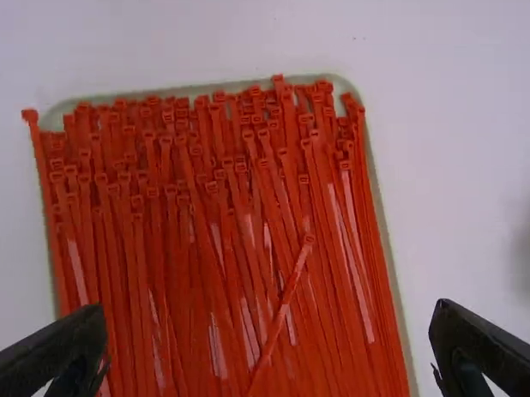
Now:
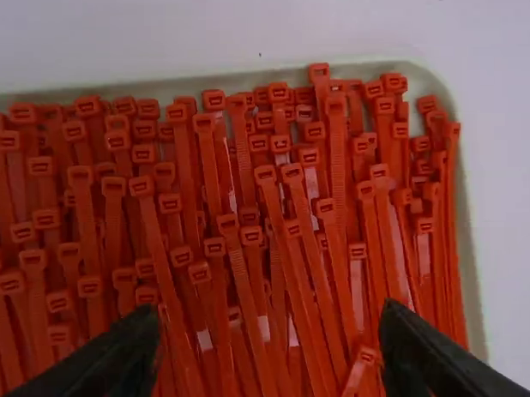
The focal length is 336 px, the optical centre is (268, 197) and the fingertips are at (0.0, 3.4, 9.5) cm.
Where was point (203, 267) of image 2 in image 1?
[213, 183]
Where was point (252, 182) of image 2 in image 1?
[241, 140]
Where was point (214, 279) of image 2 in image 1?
[220, 191]
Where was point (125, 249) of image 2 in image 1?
[171, 174]
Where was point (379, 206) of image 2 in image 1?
[315, 153]
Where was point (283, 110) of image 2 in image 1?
[258, 101]
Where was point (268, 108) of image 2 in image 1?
[250, 101]
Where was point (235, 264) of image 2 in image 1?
[231, 183]
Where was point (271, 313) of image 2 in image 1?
[252, 213]
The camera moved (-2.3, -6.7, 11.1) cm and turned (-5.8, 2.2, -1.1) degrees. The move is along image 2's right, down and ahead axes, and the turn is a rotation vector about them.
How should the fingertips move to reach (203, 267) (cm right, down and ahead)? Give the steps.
Same point in image 1: (213, 183)
Lens distortion: small
Corrected for the turn = (213, 183) rotated by (5.8, -2.2, 1.1) degrees = (200, 147)
Disparity in y = 147 - 267 = -120 px
Pixels from centre = 147 - 197 = -50 px
Depth = (focal length · move down - pixels from centre · move ahead) / disparity = (336 · (-6.7) - (-50) · 11.1) / (-120) = (-2251.2 - (-555)) / (-120) = -1696.2 / (-120) = 14.1 cm
Right of the camera = (x - centre x) · depth / focal length = (203 - 268) · 14.1 / 336 = -2.7 cm
Down from the camera = (y - centre y) · depth / focal length = (267 - 197) · 14.1 / 336 = 2.9 cm
From the fingertips = (right, down, depth) - fingertips = (-2.7, 2.9, 14.1) - (0.0, 3.4, 9.5) = (-2.7, -0.5, 4.6) cm
Between the fingers? no
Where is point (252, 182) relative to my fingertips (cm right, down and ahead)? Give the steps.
Same point in image 1: (241, 140)
Lens distortion: small
Corrected for the turn = (241, 140) rotated by (5.8, -2.2, 1.1) degrees = (229, 103)
Disparity in y = 103 - 182 = -79 px
Pixels from centre = 103 - 197 = -94 px
Depth = (focal length · move down - pixels from centre · move ahead) / disparity = (336 · (-6.7) - (-94) · 11.1) / (-79) = (-2251.2 - (-1043.4)) / (-79) = -1207.8 / (-79) = 15.3 cm
Right of the camera = (x - centre x) · depth / focal length = (252 - 268) · 15.3 / 336 = -0.7 cm
Down from the camera = (y - centre y) · depth / focal length = (182 - 197) · 15.3 / 336 = -0.7 cm
From the fingertips = (right, down, depth) - fingertips = (-0.7, -0.7, 15.3) - (0.0, 3.4, 9.5) = (-0.7, -4.1, 5.8) cm
Between the fingers? no
